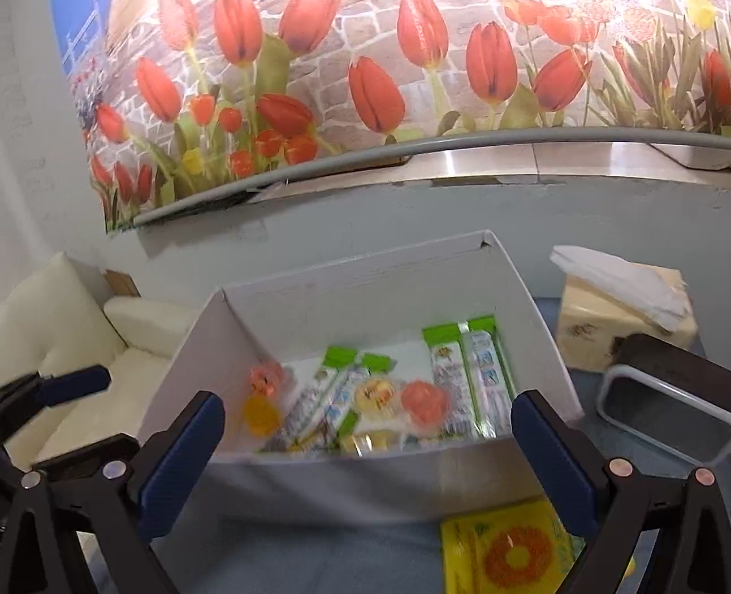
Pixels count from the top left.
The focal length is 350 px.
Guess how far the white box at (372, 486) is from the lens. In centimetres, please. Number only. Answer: 17.8
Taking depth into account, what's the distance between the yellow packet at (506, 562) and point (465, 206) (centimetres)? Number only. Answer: 40.0
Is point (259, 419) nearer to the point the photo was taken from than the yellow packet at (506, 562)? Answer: no
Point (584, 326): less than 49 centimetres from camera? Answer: yes
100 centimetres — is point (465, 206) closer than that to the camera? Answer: yes
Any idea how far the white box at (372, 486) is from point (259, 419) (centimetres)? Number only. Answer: 18.8
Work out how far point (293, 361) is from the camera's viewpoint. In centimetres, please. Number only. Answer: 40.0
